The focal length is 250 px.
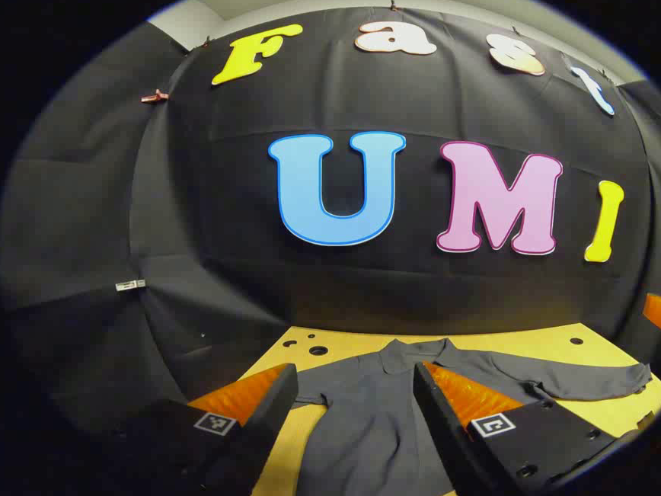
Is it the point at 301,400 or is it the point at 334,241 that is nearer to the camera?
the point at 301,400

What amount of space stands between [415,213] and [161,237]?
0.744m

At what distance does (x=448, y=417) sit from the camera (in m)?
0.073

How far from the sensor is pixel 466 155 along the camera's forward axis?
1.530 feet

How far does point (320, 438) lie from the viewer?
28.2cm

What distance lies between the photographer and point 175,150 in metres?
0.646

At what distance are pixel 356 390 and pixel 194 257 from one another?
2.137 feet

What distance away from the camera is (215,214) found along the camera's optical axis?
679mm

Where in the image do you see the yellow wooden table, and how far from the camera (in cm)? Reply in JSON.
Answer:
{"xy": [541, 343], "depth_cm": 47.0}

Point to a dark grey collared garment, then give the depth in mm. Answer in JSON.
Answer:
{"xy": [365, 435], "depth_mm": 282}

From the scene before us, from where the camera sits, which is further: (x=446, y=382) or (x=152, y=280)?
(x=152, y=280)

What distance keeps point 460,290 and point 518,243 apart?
0.212 metres

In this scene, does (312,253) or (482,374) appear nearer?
(482,374)

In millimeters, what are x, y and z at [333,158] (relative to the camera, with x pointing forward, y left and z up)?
(557, -2, 245)

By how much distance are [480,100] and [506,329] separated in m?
0.738

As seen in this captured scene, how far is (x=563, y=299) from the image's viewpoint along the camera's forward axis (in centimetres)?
47.6

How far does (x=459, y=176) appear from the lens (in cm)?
48.4

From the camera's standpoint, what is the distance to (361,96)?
0.494 m

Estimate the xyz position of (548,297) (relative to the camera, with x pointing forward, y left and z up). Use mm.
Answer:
(494, -642, -160)
